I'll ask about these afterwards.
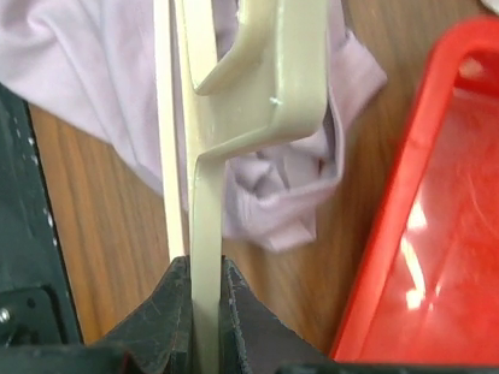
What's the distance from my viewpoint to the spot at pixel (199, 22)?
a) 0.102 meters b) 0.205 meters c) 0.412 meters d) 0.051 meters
a
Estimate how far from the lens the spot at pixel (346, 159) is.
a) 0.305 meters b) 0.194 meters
a
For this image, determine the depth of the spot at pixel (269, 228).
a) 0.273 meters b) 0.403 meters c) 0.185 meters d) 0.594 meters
a
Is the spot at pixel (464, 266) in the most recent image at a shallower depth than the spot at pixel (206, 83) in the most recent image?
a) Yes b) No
b
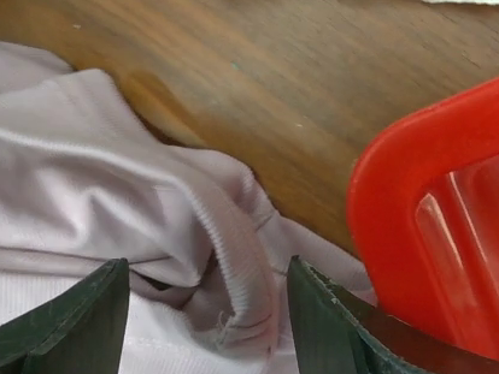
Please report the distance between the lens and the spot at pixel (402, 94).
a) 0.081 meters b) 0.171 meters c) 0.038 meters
b
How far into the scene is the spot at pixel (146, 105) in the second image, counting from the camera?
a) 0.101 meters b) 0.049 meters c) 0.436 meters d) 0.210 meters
d
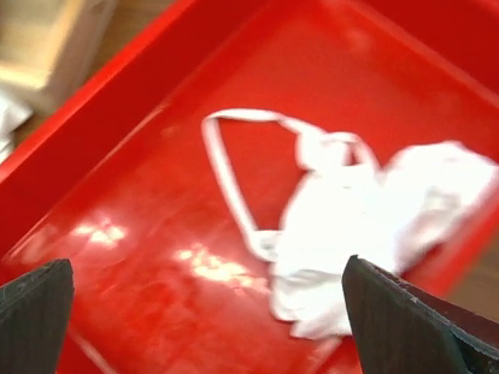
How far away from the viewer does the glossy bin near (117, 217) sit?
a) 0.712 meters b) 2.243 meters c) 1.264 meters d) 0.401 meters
d
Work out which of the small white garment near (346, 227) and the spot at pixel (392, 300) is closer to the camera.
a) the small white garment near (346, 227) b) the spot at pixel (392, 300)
b
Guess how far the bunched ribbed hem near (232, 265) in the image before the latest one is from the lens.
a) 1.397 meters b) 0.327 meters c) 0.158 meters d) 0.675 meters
c
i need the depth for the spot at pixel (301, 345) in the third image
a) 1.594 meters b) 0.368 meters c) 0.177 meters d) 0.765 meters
b
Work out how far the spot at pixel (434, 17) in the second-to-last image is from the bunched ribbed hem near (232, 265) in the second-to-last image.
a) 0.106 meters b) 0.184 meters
a
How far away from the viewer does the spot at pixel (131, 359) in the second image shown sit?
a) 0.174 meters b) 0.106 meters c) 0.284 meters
a
